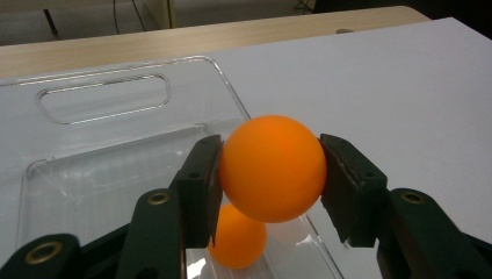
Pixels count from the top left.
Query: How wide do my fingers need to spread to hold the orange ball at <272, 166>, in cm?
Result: 3.3 cm
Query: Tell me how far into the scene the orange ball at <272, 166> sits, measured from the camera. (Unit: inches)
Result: Approximately 2.8 in.
